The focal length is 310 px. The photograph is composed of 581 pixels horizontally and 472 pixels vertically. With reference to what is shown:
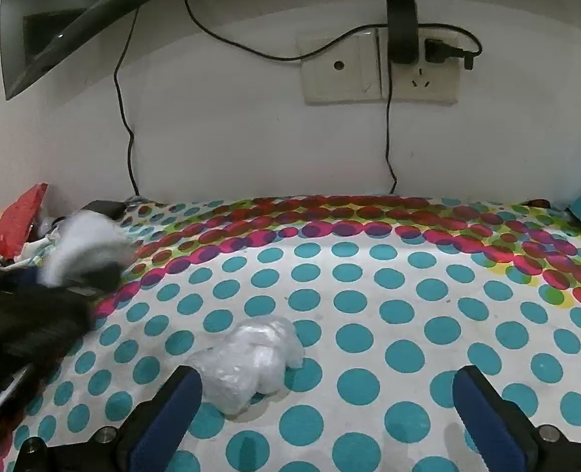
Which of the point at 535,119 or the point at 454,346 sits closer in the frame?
the point at 454,346

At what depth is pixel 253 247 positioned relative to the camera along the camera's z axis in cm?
30.7

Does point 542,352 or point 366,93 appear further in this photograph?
point 366,93

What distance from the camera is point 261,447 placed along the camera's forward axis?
0.432 feet

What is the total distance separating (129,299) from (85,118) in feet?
1.262

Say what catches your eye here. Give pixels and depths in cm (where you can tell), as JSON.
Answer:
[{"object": "dotted tablecloth", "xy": [379, 291], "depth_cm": 21.9}, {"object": "crumpled clear plastic bag", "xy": [254, 356]}]

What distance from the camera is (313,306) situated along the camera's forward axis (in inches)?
8.63

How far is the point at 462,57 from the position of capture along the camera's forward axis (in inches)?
9.53

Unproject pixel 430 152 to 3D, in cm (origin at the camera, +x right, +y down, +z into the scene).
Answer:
(15.8, -10.1, 32.3)

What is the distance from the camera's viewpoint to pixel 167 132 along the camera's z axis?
410 mm

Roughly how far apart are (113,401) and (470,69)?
0.426m

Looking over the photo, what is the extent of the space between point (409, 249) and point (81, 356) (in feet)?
1.008

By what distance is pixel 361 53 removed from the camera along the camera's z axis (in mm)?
288

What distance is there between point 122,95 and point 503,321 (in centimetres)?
54.6

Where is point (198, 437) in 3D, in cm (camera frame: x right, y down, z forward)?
(-5.6, 10.9, 14.1)

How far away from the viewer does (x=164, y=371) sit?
0.612ft

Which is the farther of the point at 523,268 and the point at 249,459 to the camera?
the point at 523,268

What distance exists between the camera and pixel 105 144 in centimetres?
45.2
